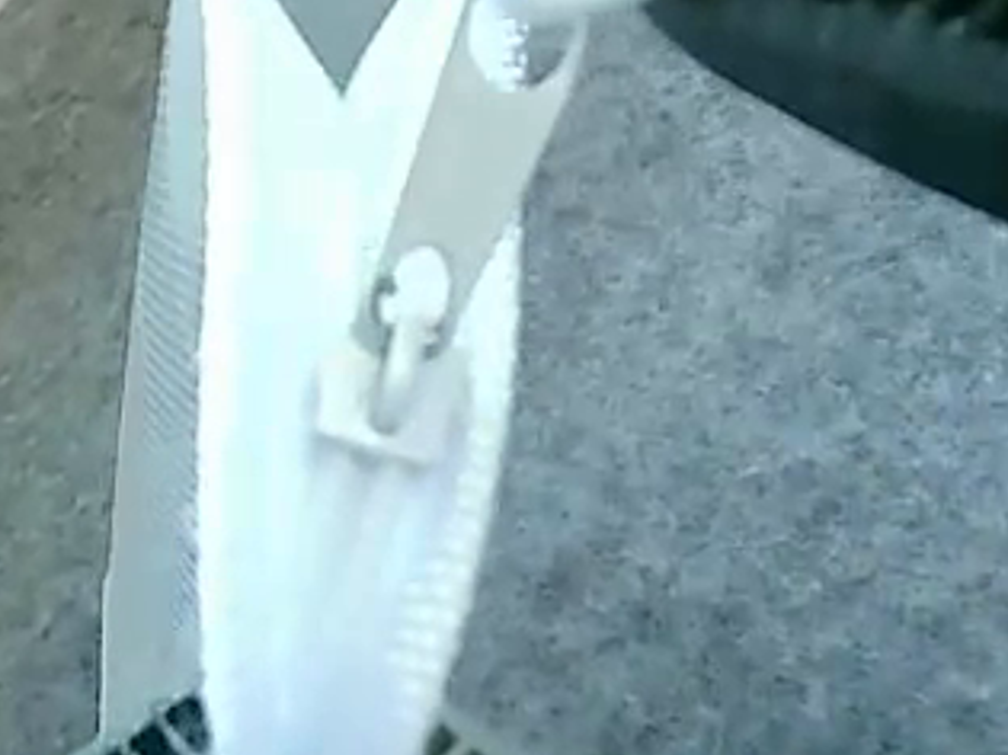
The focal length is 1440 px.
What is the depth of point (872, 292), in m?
0.290
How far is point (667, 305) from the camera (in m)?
0.309
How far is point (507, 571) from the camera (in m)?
0.293
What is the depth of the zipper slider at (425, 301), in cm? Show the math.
Actual size: about 3.4 cm
Edge pixels: (368, 453), (529, 32)
Size in pixels = sqrt((529 - 368)^2 + (453 - 32)^2) = 451 px
Distance from the camera = focal length * actual size / size in pixels = 1440 * 3.4 / 451 = 10.9 cm
